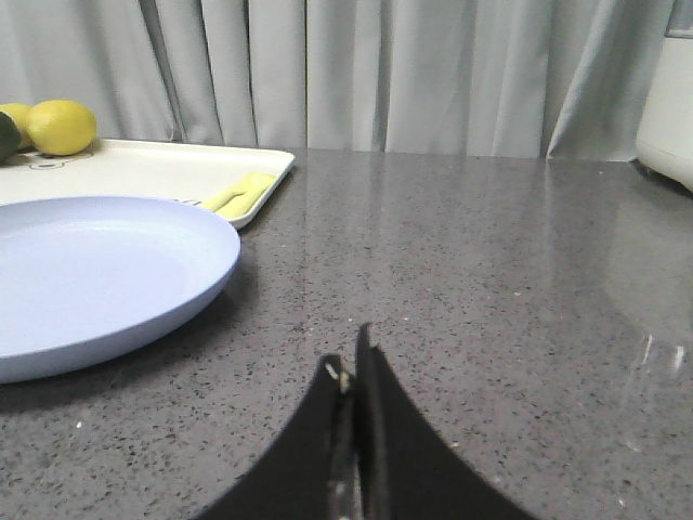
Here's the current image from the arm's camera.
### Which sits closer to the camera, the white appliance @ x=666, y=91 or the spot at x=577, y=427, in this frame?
the spot at x=577, y=427

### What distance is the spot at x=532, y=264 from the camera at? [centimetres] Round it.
approximately 41 cm

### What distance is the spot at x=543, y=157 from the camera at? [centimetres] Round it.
approximately 75 cm

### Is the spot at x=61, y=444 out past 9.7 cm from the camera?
yes

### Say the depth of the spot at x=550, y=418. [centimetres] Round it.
approximately 25 cm

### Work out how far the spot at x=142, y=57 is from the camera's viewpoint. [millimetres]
approximately 712 mm

